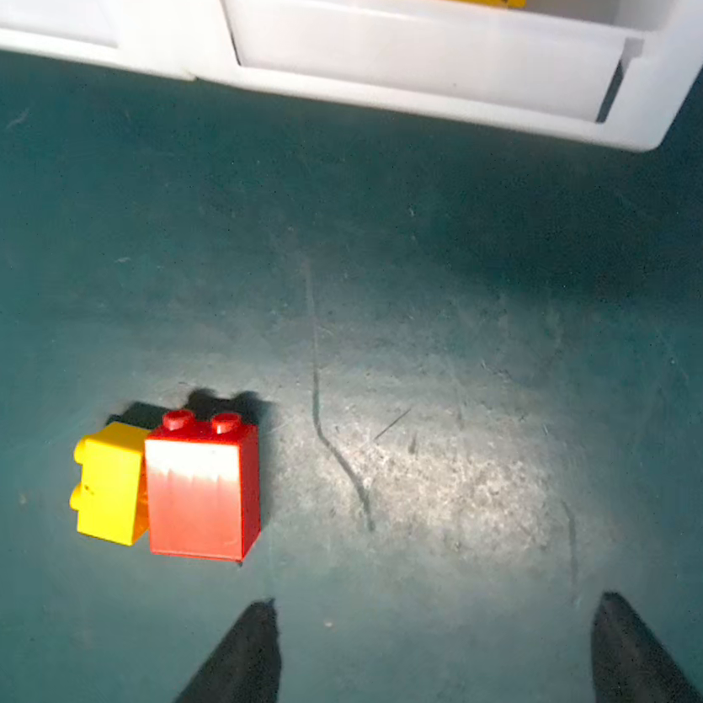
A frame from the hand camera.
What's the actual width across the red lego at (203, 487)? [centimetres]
3.5
